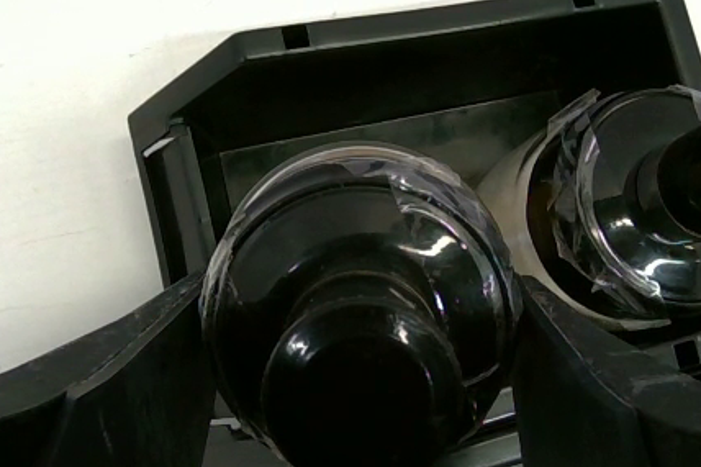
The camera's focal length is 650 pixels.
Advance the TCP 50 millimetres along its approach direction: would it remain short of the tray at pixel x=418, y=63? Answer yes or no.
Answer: Yes.
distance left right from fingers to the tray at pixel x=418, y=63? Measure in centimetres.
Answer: 1.4 centimetres right.
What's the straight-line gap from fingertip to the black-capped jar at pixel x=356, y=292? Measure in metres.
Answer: 0.053 metres.
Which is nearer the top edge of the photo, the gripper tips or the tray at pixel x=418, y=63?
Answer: The tray at pixel x=418, y=63.
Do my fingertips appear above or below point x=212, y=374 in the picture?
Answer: Above.
